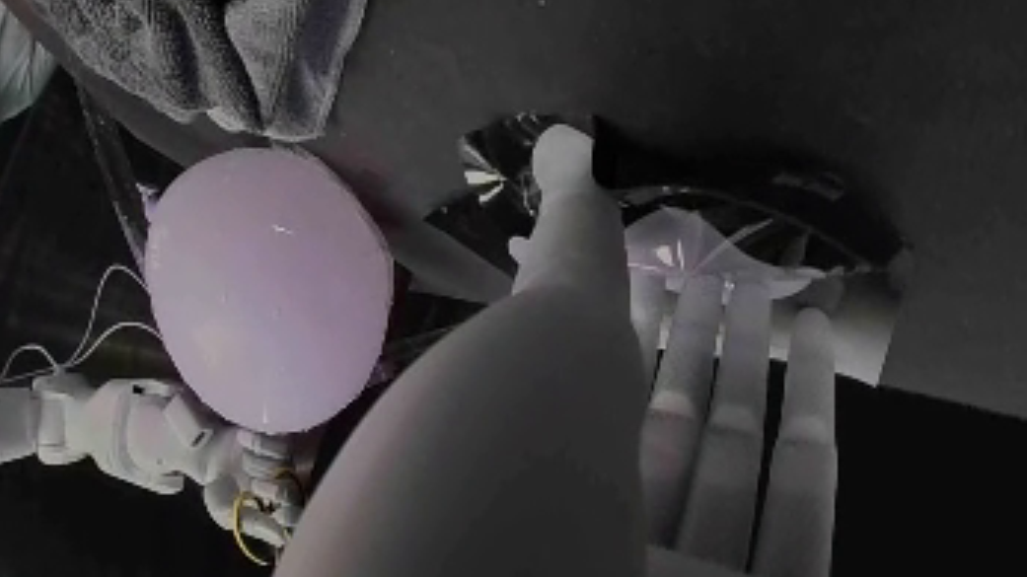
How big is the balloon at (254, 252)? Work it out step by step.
Real span ≈ 16.2 cm
Edge pixels: (208, 160), (335, 414)
Span in pixels = √((335 − 208)² + (414 − 160)²) = 284 px
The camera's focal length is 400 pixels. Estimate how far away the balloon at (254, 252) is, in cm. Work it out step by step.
Distance = focal length × real span ÷ span in pixels = 400 × 16.2 ÷ 284 = 22.8 cm
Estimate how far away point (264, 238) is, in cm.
21.2
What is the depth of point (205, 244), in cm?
20.0
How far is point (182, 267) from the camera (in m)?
0.200
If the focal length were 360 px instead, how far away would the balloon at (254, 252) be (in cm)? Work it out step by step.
Distance = focal length × real span ÷ span in pixels = 360 × 16.2 ÷ 284 = 20.5 cm
